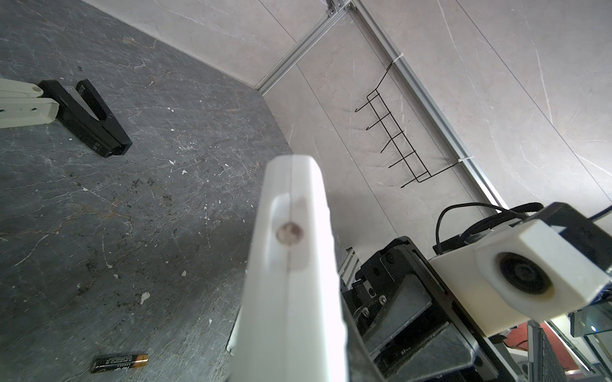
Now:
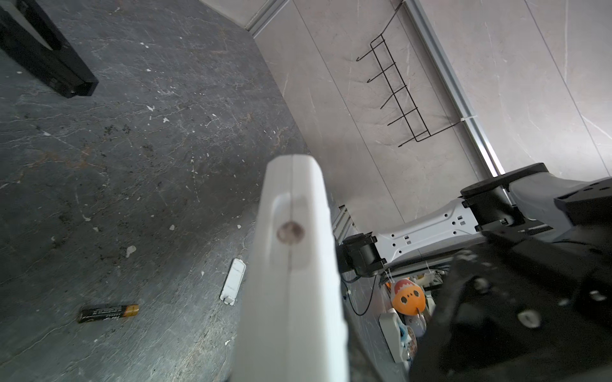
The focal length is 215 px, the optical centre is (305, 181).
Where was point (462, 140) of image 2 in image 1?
[463, 180]
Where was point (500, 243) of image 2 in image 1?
moved
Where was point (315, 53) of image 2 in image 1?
[317, 106]
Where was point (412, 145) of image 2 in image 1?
[414, 185]
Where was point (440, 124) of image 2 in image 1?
[439, 166]
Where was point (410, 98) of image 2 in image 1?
[408, 142]
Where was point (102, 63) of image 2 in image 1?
[135, 126]
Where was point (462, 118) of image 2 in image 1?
[459, 159]
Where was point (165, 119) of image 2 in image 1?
[184, 171]
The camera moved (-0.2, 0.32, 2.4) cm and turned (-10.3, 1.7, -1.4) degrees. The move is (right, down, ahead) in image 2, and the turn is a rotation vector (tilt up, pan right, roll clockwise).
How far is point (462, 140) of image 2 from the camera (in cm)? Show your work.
In image 1: (463, 180)
Lens distortion: small
Corrected for the turn = (463, 180) rotated by (10.3, -1.7, 1.4) degrees = (456, 145)
Parallax in x = 456 − 462 = -6 px, too small to triangulate
Estimated depth ≈ 65.9 cm
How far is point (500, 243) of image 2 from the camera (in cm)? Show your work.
In image 1: it moved, so can't triangulate
Estimated depth ≈ 12.8 cm
